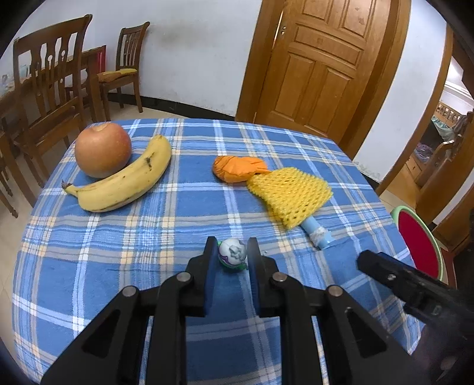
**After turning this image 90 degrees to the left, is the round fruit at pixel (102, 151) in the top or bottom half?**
bottom

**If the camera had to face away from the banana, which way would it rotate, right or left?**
right

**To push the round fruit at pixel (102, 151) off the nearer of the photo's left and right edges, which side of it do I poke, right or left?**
right

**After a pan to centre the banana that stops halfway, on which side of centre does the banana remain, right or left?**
left

